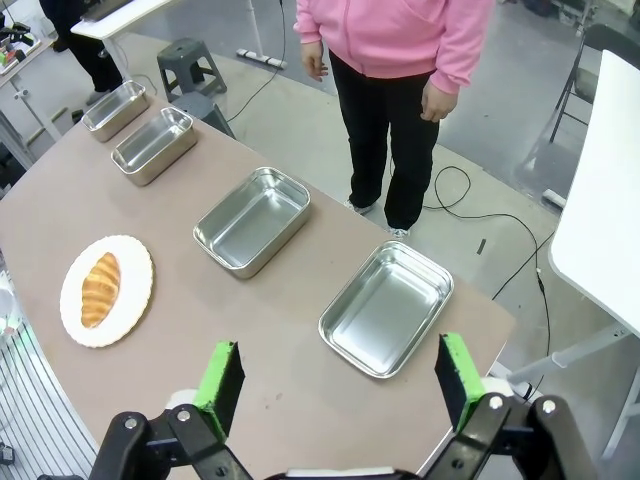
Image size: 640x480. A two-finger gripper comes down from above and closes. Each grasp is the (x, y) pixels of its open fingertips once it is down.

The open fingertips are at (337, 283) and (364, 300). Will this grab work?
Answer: Yes

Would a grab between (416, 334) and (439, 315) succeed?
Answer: No

